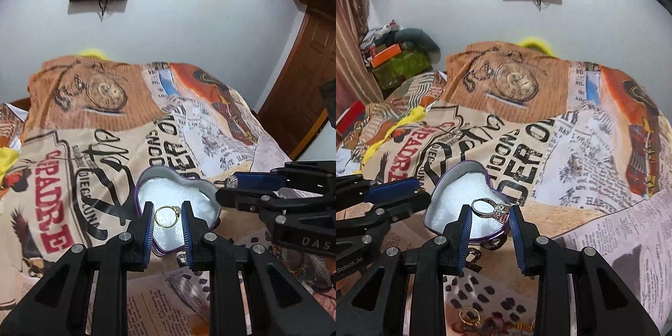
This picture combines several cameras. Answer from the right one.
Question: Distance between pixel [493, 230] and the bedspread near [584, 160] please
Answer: 16.2cm

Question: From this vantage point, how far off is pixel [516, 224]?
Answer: 10.0cm

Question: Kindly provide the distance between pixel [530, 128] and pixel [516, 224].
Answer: 18.4cm

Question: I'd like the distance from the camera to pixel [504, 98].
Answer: 38.8cm

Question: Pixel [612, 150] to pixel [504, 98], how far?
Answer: 28.6cm

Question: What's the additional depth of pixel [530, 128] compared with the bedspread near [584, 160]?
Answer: 3.4cm

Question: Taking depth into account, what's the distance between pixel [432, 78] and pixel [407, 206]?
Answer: 89.7cm

